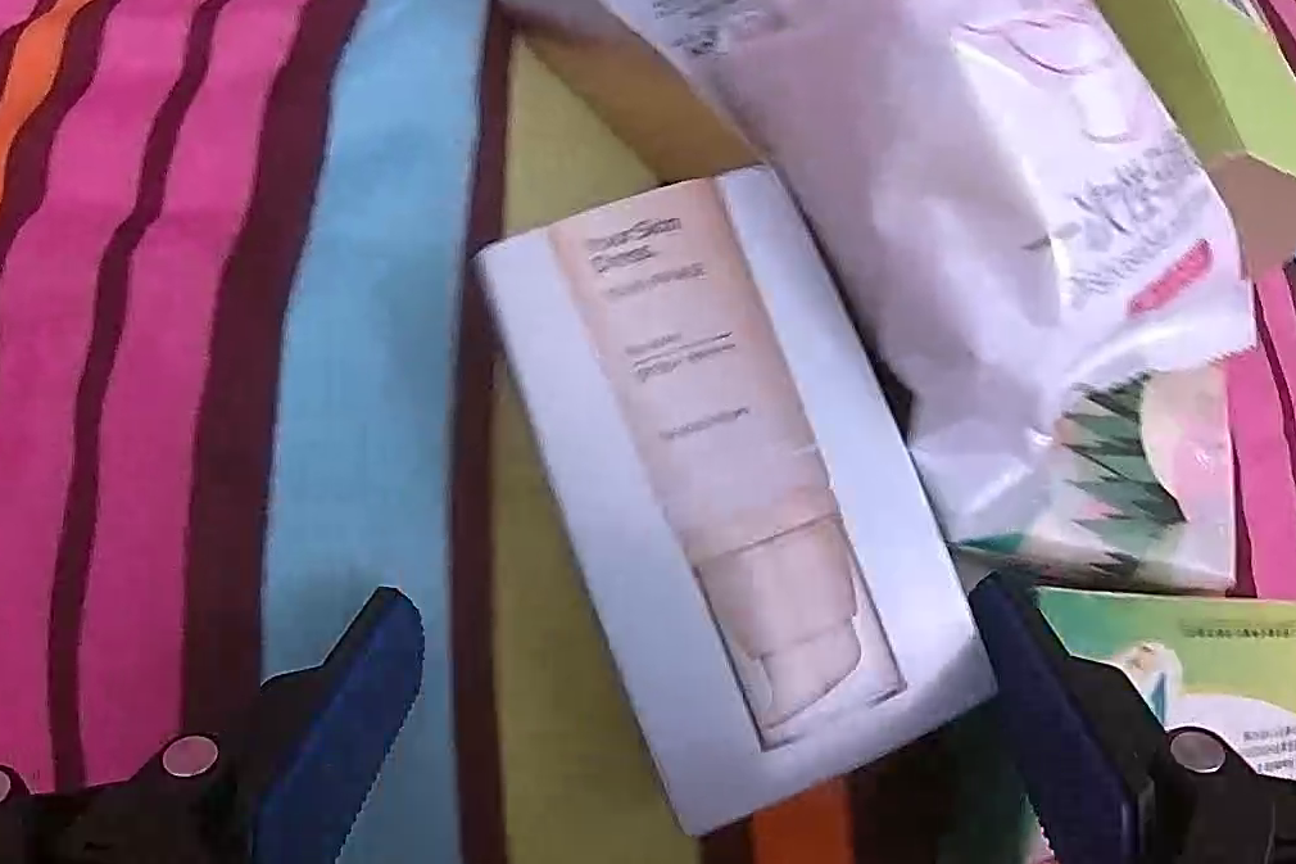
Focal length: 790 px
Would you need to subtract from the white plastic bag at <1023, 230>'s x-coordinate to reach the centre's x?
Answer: yes
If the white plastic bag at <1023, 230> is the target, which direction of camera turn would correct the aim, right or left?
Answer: right
